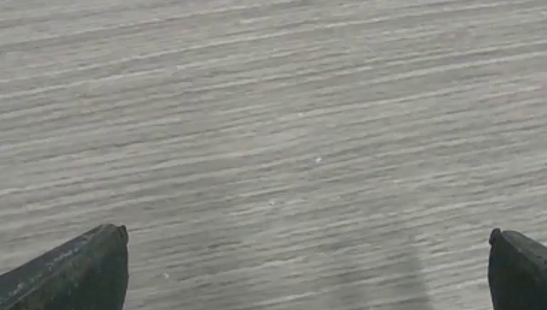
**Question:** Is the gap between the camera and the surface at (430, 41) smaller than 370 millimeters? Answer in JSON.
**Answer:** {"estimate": true}

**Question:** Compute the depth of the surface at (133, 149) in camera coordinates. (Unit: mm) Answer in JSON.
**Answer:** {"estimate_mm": 222}

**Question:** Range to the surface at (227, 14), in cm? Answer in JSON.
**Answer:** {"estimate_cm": 24.9}

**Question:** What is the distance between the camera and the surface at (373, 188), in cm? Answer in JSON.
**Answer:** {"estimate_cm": 21.4}

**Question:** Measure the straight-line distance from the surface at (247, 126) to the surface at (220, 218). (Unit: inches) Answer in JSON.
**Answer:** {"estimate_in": 1.4}

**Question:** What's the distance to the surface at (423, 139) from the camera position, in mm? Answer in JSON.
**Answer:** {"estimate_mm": 222}

